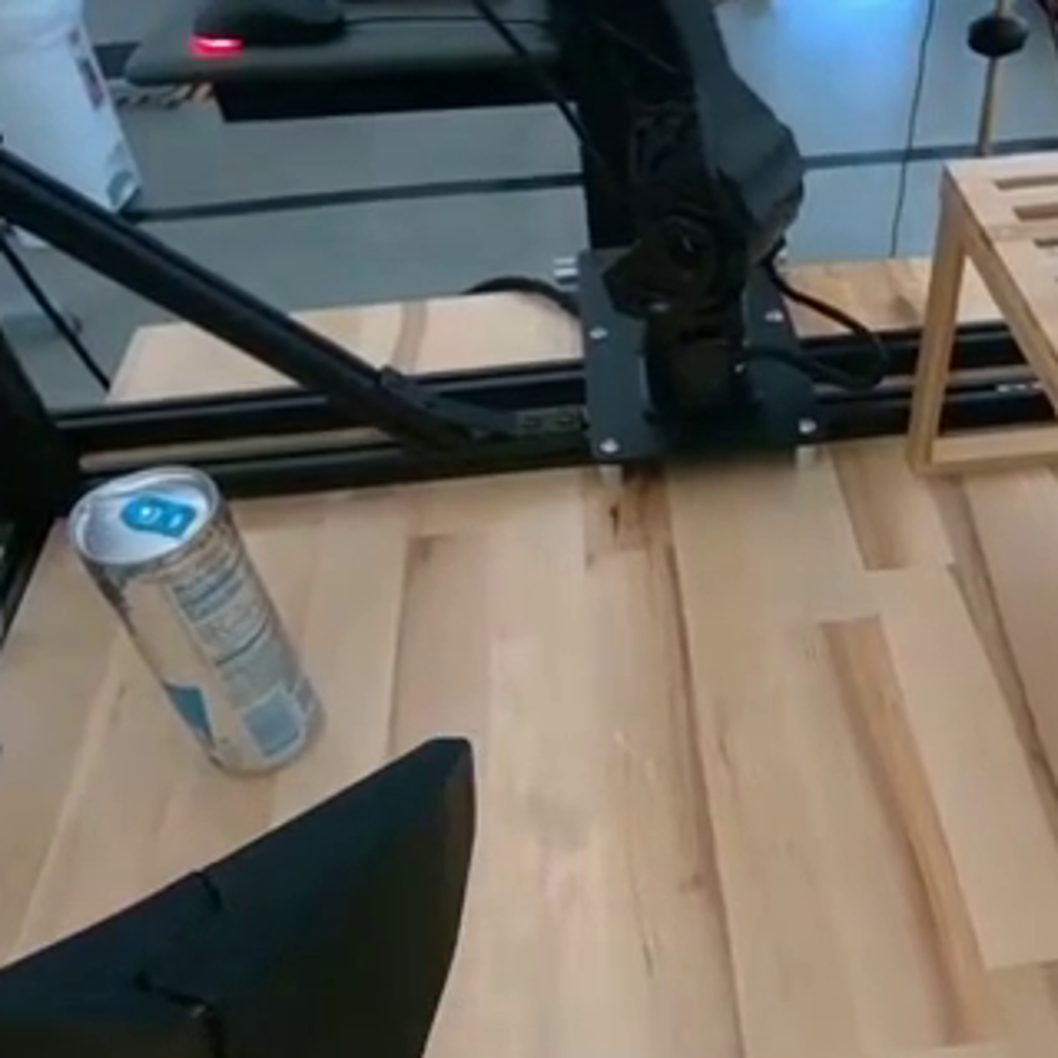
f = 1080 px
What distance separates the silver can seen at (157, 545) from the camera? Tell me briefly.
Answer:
Looks like 37 cm.
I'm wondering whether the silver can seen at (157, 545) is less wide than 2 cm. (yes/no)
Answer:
no
